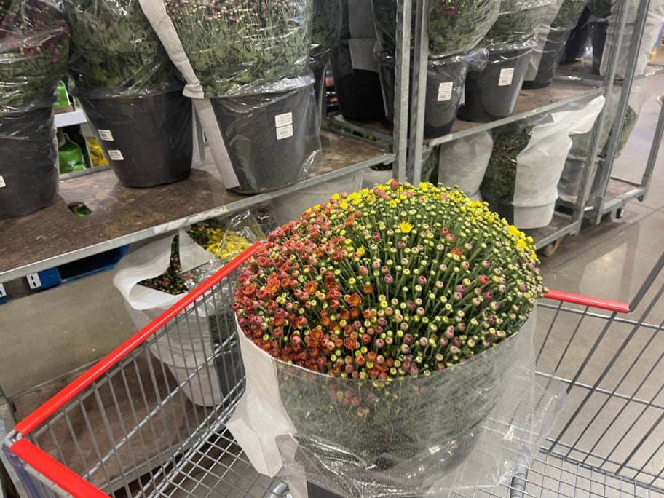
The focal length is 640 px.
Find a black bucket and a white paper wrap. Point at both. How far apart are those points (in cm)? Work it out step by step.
Black bucket: at (144, 136), depth: about 169.7 cm
White paper wrap: at (159, 302), depth: about 174.8 cm
Difference in the image plane: about 44.2 cm
Depth difference = 174.8 - 169.7 = 5.1 cm
Distance = sqrt(difference in the image plane^2 + depth difference^2) = sqrt(44.2^2 + 5.1^2) = 44.5 cm
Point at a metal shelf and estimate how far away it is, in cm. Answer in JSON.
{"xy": [528, 107], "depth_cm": 258.6}
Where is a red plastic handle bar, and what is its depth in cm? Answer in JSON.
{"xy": [128, 347], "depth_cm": 125.5}
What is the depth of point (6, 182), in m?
1.590
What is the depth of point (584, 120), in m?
2.613
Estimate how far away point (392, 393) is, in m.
1.055
